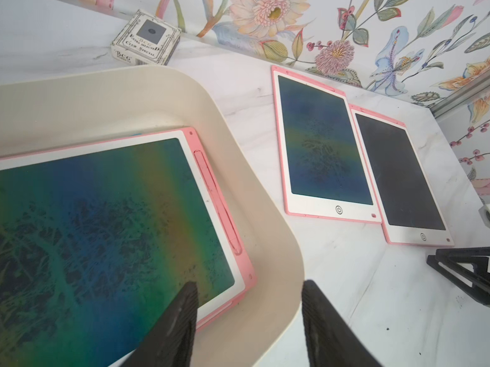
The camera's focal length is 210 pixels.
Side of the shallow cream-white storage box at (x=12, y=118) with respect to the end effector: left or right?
left
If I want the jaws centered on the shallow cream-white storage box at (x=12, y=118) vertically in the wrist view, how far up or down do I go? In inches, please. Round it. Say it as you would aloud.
two inches up
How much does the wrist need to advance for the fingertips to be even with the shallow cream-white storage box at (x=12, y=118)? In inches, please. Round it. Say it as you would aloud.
four inches
